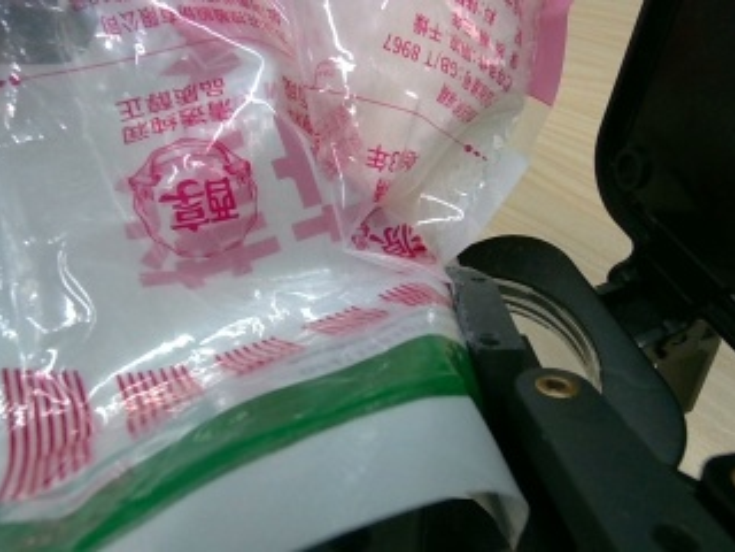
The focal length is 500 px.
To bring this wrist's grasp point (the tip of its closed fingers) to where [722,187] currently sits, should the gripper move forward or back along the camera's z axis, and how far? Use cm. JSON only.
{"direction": "back", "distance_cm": 1.7}

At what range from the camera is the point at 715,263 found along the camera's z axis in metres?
0.098

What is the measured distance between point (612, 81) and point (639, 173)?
0.831 ft

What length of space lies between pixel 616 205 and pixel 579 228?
0.422ft

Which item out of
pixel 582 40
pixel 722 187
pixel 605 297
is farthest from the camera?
pixel 582 40

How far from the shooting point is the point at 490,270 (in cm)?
12.8

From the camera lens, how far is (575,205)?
0.254 meters

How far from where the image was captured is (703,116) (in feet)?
0.312

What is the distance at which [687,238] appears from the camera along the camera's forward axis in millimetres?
104

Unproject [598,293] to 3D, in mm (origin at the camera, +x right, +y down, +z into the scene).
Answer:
(57, 4, 120)

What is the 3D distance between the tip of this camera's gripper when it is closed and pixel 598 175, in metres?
0.057

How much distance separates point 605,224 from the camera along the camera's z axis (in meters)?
0.241

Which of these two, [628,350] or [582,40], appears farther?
[582,40]

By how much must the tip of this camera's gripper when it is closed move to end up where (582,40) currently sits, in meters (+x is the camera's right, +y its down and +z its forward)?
(0.146, -0.186, 0.252)

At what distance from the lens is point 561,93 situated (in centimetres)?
32.4

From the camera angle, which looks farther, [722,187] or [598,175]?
[598,175]

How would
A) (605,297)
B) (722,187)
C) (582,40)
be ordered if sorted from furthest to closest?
(582,40)
(605,297)
(722,187)

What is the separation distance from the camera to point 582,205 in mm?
253

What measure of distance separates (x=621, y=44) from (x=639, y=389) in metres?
0.338

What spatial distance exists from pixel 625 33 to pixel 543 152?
15.8cm

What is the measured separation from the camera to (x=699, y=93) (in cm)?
9.5

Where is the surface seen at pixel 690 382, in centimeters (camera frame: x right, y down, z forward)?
(8.8, 2.9, 13.0)

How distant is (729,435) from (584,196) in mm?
135

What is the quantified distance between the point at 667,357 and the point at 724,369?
0.099 metres

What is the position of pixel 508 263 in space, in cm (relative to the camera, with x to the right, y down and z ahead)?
(3.8, -0.3, 13.1)
